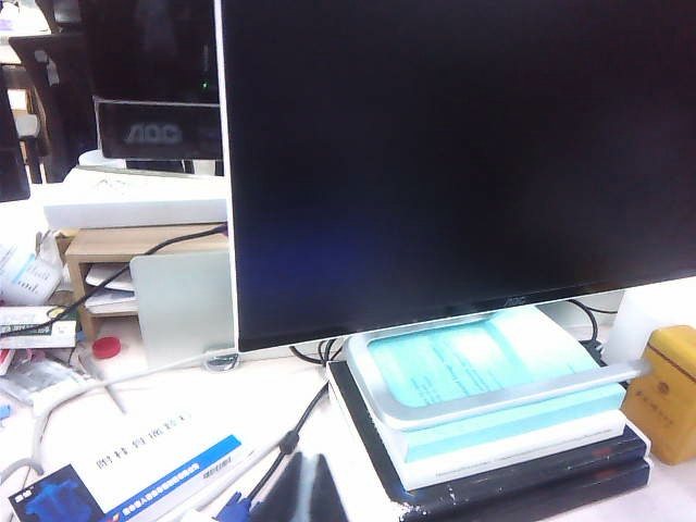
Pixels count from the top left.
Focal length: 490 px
(1) Going from the top of the image toward the bottom, which do you get to later: the books at (489, 404) or the monitor at (457, 162)?
Solution: The books
(2) Dragging the books at (489, 404) to the left in the image: toward the centre or away from the centre?
Solution: Toward the centre
(3) Which side of centre would the monitor at (457, 162) appear on in a copy of this photo wrongly mirrored left-to-right once, left or right?
Solution: Left
